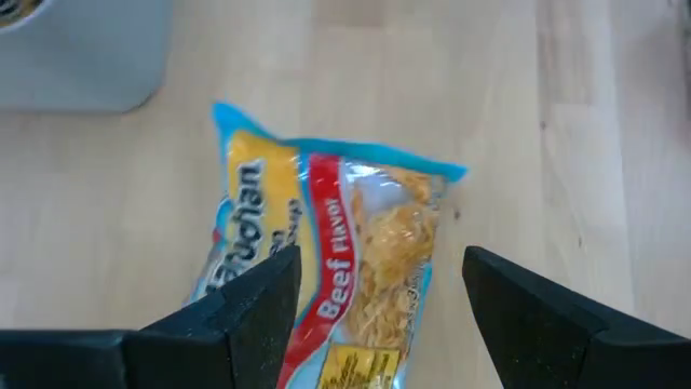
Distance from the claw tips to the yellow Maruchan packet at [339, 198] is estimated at 5.1 centimeters.
